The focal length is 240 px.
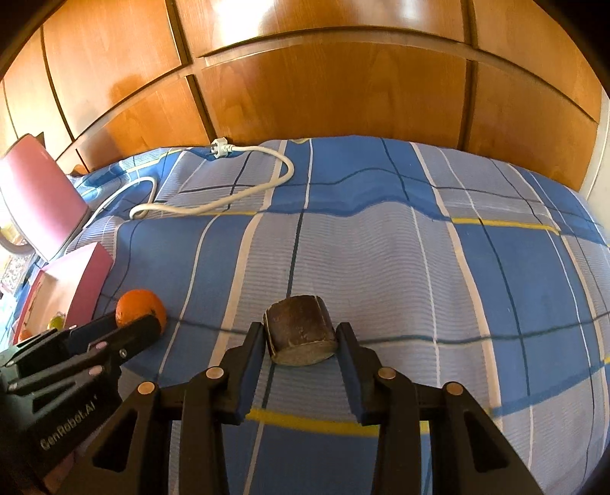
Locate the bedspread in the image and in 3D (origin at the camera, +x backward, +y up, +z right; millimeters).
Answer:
(419,267), at (-136, -1, 77)

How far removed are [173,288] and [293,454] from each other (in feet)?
0.475

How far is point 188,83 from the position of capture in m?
0.236

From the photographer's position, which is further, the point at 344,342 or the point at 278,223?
the point at 278,223

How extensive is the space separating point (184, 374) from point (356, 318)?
0.112 meters

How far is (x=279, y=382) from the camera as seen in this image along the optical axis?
0.116 meters

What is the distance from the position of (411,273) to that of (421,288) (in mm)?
12

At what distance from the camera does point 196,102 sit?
0.868 feet

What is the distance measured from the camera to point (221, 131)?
0.304 metres

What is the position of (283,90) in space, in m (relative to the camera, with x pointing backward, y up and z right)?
(-0.246, 0.232, -0.021)

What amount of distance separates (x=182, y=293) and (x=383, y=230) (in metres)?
0.156

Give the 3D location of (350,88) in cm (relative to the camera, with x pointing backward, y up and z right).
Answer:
(-23.2, 22.8, 6.5)

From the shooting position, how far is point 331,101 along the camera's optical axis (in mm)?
251

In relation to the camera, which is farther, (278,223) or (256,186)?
(256,186)

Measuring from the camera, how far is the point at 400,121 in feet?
0.834

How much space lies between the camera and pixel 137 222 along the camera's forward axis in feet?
0.666

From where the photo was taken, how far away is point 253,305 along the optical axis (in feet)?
0.487

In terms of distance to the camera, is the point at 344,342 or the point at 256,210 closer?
the point at 344,342
